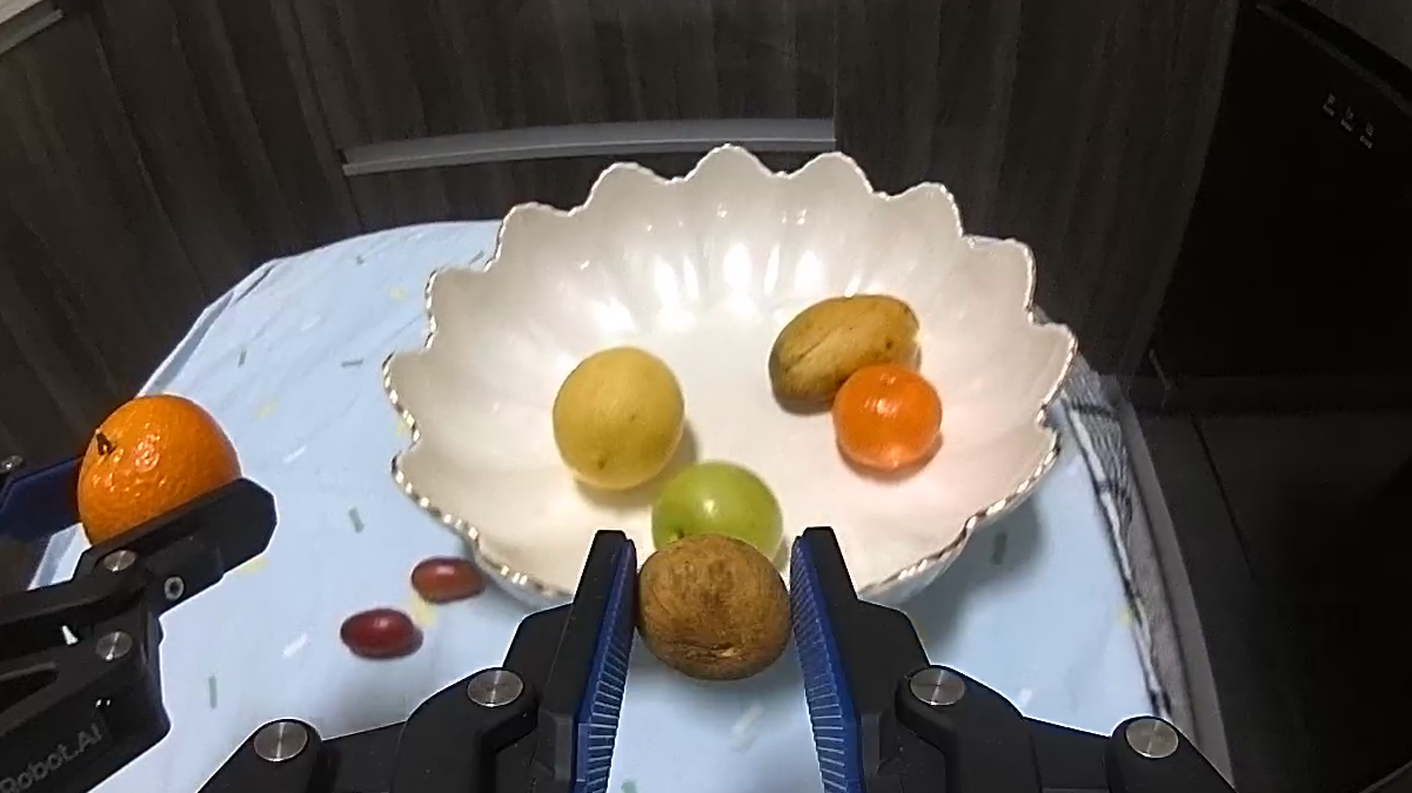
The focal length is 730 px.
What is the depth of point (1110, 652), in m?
0.226
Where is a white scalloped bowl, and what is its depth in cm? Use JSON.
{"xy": [690, 269], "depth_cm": 40.2}
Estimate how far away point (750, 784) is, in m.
0.215
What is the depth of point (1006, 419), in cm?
27.7
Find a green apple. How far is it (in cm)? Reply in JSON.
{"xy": [710, 497], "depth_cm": 24.7}
